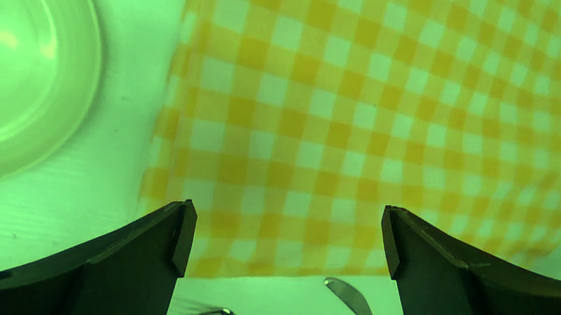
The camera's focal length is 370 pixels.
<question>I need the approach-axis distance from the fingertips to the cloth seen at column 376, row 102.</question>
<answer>21.4 cm</answer>
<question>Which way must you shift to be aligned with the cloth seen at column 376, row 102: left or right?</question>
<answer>right</answer>
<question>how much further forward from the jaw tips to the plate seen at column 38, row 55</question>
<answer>14.2 cm</answer>
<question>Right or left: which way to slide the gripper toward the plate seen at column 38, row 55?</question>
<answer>left</answer>
